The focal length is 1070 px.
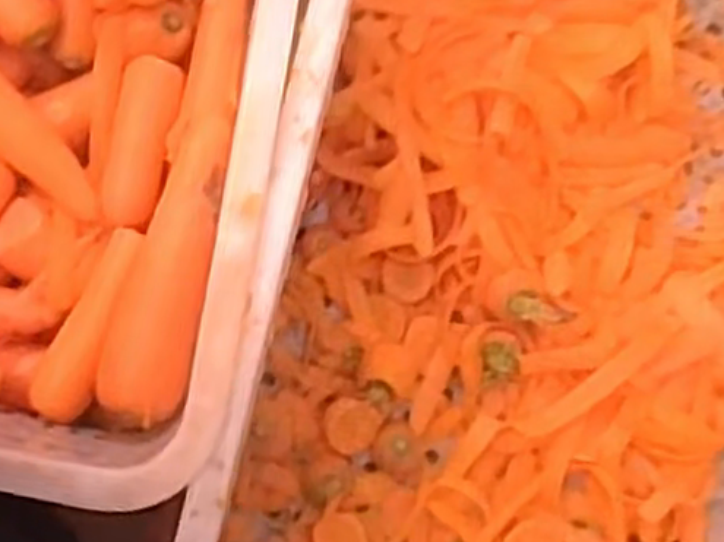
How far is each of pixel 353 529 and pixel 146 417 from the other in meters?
0.217

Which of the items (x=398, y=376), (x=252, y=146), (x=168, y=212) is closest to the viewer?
(x=252, y=146)

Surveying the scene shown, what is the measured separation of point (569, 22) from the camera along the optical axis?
0.711 metres

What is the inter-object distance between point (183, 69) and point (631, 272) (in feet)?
1.068

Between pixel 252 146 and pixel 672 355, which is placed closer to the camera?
pixel 252 146

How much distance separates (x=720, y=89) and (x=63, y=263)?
1.557ft

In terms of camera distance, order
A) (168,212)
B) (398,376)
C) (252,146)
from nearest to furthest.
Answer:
(252,146) < (168,212) < (398,376)

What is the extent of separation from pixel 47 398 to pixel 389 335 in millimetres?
244

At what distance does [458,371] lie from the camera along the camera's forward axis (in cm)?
72.5

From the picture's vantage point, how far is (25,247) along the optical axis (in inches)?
23.28

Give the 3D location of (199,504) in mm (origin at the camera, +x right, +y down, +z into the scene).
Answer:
(-70, 100, 454)

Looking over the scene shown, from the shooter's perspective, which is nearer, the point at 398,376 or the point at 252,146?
the point at 252,146

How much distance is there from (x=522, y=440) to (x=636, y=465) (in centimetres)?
7.3

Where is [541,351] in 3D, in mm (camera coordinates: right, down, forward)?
(117, 53, 740)

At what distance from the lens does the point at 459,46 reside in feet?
2.290

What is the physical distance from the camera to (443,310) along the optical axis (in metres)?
0.725

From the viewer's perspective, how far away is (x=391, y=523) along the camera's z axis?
2.376 ft

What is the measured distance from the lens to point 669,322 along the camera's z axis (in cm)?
73.7

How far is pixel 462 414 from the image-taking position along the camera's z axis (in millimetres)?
735

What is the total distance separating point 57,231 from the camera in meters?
0.597

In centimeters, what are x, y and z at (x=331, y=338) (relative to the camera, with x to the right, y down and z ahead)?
(-2.2, 4.5, 72.6)

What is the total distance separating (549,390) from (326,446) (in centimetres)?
15.2

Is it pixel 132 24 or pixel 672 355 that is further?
pixel 672 355
